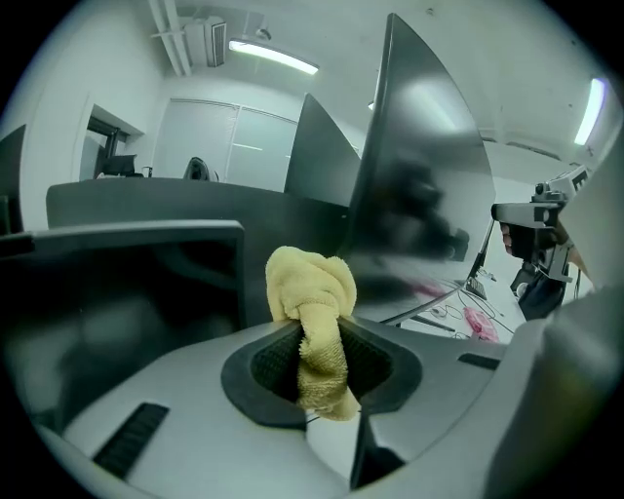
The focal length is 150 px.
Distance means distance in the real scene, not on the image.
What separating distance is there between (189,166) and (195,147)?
1672mm

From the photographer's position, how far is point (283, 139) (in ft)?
6.86

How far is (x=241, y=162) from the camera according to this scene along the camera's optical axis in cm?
195.0

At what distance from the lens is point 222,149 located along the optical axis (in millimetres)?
1760

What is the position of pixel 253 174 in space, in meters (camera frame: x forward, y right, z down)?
(2.101, -0.954, -1.135)

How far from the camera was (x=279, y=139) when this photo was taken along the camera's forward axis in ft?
6.77

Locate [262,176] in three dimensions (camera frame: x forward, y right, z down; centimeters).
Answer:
(217.8, -81.6, -112.6)

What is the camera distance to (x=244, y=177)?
2.06m

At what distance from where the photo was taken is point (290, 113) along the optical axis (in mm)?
1954

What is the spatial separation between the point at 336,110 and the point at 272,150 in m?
1.56

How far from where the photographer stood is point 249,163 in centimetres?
201.0

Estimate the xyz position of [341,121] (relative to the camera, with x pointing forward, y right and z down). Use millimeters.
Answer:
(2359, 557, -2471)

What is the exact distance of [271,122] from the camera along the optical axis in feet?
6.24

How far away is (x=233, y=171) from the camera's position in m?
1.95
